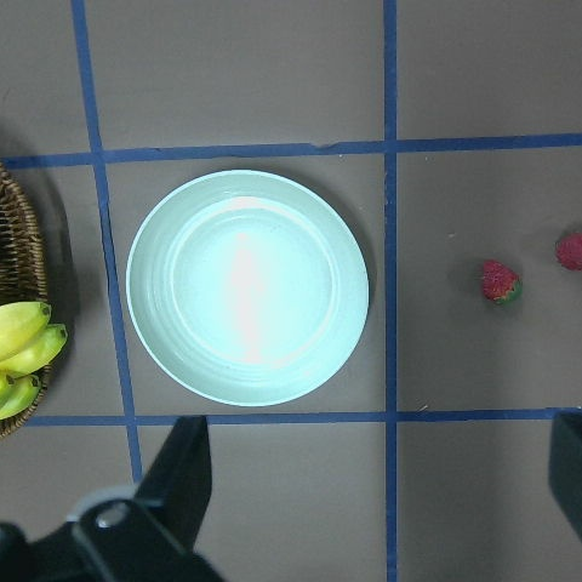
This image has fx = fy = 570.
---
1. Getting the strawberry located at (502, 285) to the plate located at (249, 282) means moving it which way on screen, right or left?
left
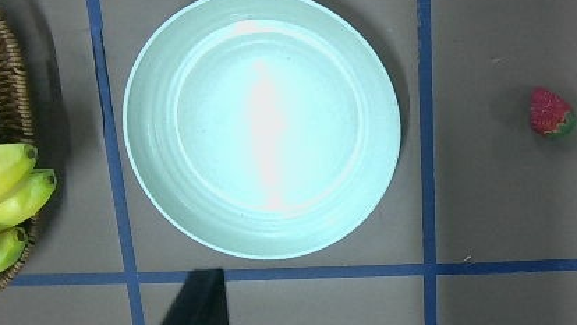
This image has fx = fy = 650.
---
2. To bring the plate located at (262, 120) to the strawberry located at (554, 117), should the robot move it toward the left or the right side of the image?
right
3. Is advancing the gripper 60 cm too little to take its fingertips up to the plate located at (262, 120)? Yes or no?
no
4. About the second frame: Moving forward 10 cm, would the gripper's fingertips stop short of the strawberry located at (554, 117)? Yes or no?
yes
